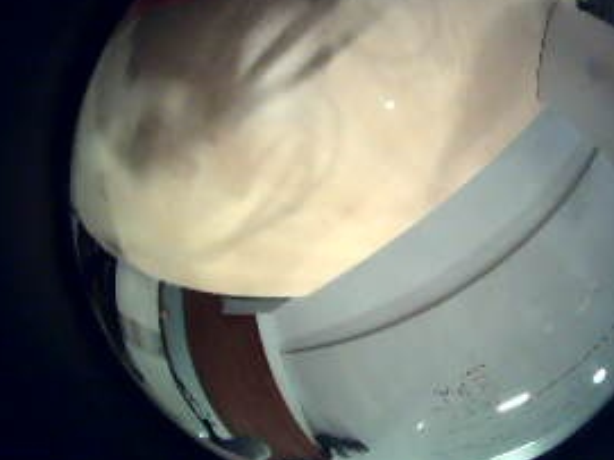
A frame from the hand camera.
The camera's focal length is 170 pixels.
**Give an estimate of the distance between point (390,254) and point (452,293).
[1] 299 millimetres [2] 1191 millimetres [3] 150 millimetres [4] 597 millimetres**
[1] 299 millimetres

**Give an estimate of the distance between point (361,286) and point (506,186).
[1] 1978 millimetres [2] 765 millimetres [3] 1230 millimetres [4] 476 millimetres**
[2] 765 millimetres

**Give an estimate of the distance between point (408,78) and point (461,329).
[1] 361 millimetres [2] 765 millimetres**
[2] 765 millimetres

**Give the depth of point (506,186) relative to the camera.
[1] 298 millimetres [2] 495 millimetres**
[1] 298 millimetres

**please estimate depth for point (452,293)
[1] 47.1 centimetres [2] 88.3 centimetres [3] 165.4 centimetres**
[1] 47.1 centimetres

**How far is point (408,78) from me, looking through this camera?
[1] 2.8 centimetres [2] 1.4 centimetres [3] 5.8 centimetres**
[3] 5.8 centimetres

